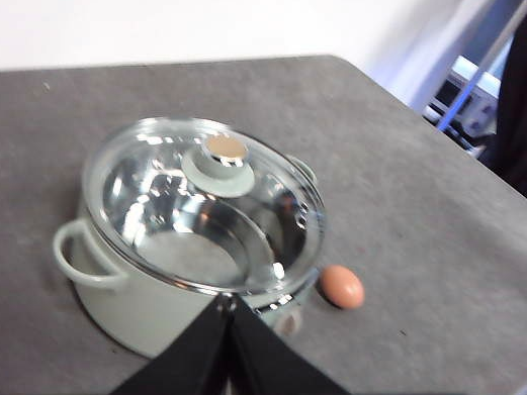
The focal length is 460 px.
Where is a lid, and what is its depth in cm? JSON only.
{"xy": [204, 207], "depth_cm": 56.1}
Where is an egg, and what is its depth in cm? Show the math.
Location: (342, 286)
Edges: (323, 269), (359, 305)
Size in pixels = sqrt((359 - 323)^2 + (305 - 269)^2) = 51 px
Actual size ≈ 5.9 cm
Distance from the camera = focal length * actual size / size in pixels = 460 * 5.9 / 51 = 53.2 cm
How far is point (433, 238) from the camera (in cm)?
71.9
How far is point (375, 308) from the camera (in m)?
0.584
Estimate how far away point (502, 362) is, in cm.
57.6
